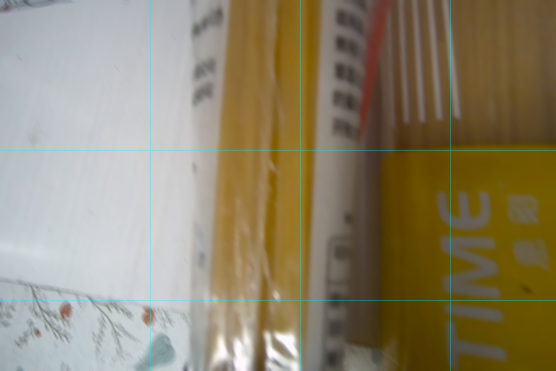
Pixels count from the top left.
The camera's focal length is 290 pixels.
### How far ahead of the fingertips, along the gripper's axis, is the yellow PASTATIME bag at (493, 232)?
0.6 inches

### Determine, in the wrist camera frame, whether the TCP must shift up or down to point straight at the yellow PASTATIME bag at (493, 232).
up

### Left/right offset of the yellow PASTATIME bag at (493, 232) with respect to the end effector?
3.1 inches right

